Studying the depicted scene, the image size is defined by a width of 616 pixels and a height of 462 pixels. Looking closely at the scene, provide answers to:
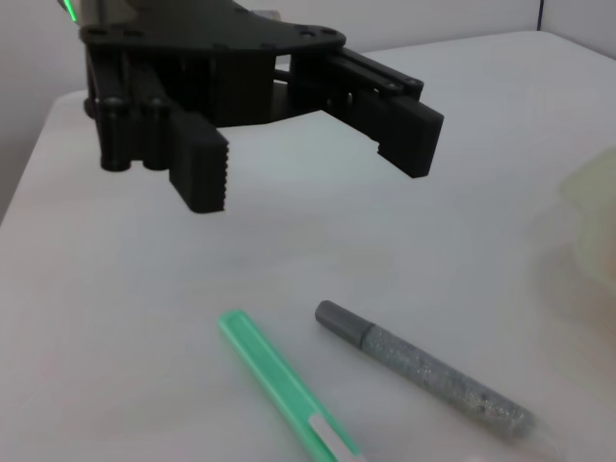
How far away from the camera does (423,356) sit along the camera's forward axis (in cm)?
26.7

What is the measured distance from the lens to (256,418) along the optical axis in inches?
10.16

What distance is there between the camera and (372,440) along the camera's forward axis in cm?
24.5

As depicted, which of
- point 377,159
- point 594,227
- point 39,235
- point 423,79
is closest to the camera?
point 594,227

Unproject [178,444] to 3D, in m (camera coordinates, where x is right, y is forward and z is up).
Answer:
(-0.058, 0.250, -0.090)

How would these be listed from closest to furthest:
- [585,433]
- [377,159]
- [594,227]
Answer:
[585,433] → [594,227] → [377,159]

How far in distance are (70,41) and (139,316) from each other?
0.452 metres

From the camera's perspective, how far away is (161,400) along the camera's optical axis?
0.887 feet

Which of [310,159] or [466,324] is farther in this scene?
[310,159]

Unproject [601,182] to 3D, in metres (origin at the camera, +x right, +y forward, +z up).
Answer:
(0.156, 0.320, 0.027)

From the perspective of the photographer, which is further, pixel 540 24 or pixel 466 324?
pixel 540 24

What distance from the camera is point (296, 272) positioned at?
34.8cm

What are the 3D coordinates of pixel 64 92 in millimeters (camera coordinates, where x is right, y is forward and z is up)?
(-288, 677, 160)

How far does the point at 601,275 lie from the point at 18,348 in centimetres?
28.7

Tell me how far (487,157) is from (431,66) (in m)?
0.240

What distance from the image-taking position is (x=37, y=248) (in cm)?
38.9

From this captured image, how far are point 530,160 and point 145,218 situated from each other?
0.293 m

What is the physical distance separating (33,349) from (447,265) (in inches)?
9.13

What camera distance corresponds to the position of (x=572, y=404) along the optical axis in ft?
0.837

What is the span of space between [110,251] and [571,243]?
0.289 meters

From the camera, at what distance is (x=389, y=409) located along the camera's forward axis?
25.8 centimetres

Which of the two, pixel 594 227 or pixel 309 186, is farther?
pixel 309 186

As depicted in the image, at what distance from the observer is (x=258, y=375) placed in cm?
27.0
